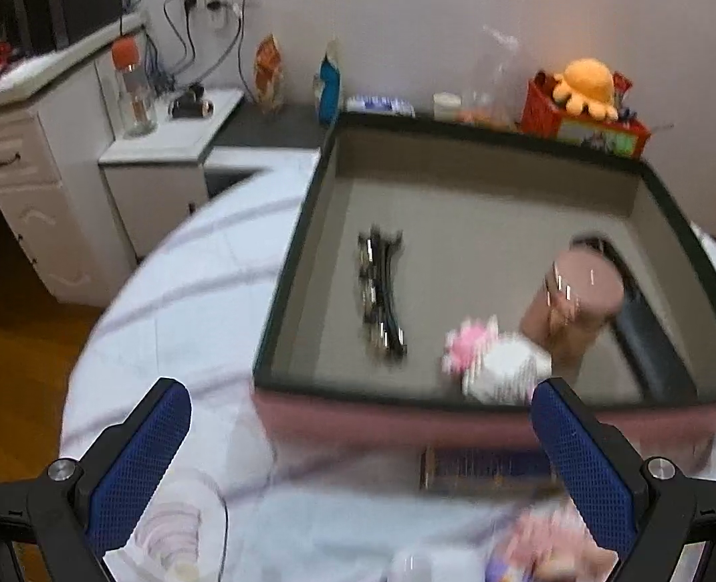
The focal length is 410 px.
What's the spatial distance between the surface at (48, 92) and the surface at (64, 63)? -> ~83 millimeters
Estimate the camera's range to the surface at (64, 63). -> ~636 millimeters
Guess how far the surface at (386, 282) is from the lens. -> ~247 millimeters
Let me know the depth of the surface at (239, 534). -> ~158 millimeters
nearer the camera? the surface at (422, 194) or the surface at (48, 92) -> The surface at (422, 194)
distance camera the surface at (128, 251) -> ~1078 millimeters
Estimate depth: the surface at (458, 178). -> ~328 millimeters
